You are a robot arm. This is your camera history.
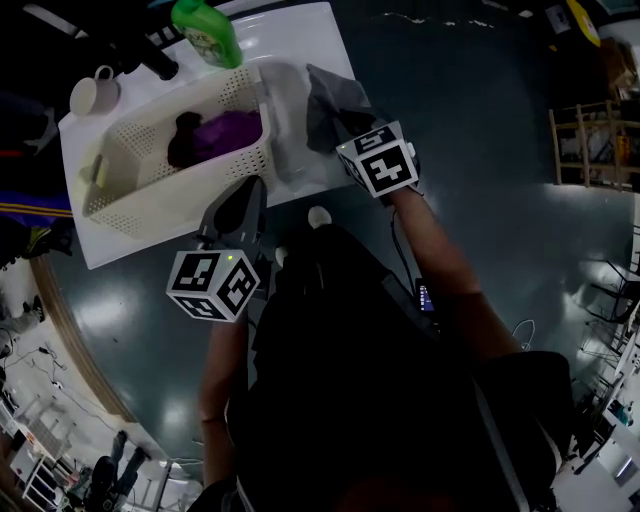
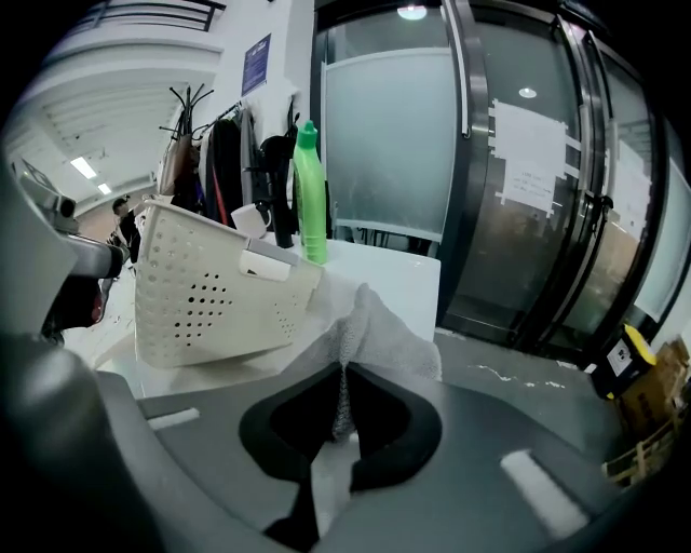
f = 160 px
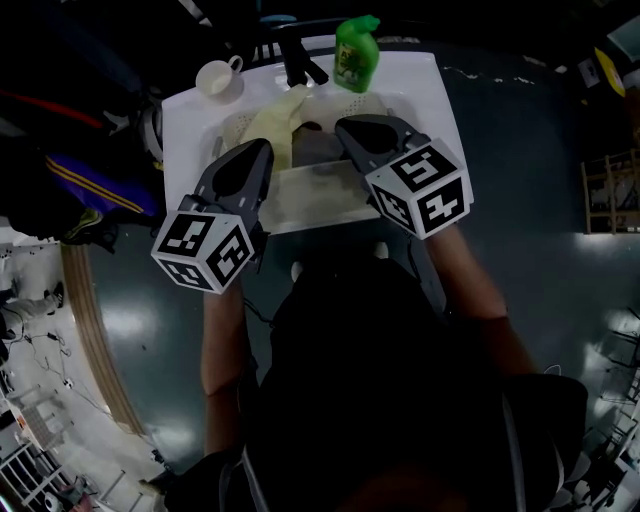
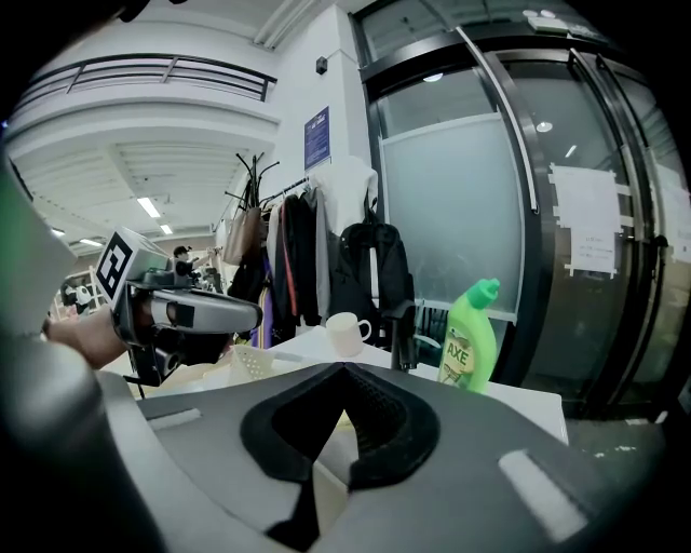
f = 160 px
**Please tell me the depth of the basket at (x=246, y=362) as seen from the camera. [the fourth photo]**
~248mm

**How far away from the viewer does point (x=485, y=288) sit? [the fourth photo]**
~166mm

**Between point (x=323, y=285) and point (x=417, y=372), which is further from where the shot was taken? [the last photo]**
point (x=323, y=285)

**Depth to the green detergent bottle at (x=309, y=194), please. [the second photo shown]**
~234mm

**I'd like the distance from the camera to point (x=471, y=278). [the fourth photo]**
~863mm

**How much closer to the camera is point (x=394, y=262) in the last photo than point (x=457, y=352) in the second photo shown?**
372mm

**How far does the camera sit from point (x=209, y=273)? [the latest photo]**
~3905mm

